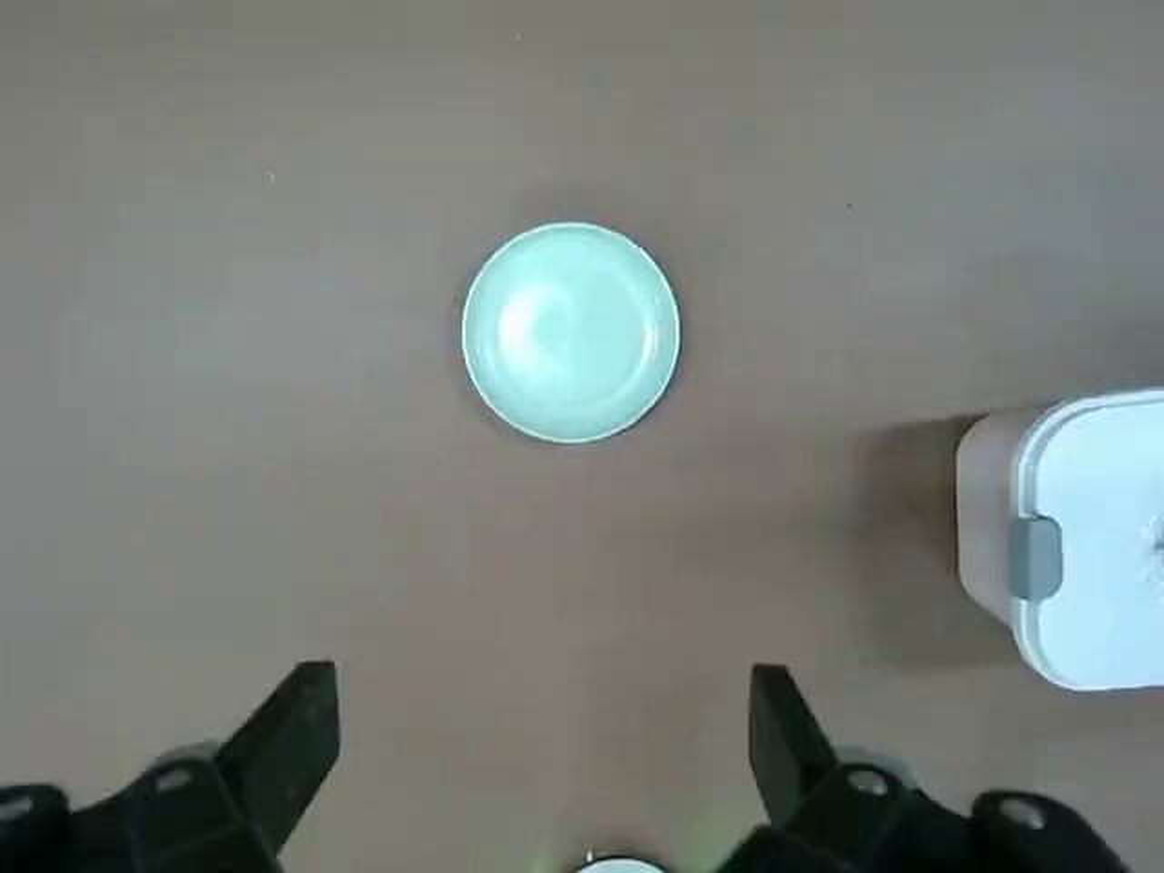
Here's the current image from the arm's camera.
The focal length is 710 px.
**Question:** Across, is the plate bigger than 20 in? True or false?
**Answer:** false

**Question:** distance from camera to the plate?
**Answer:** 25.9 in

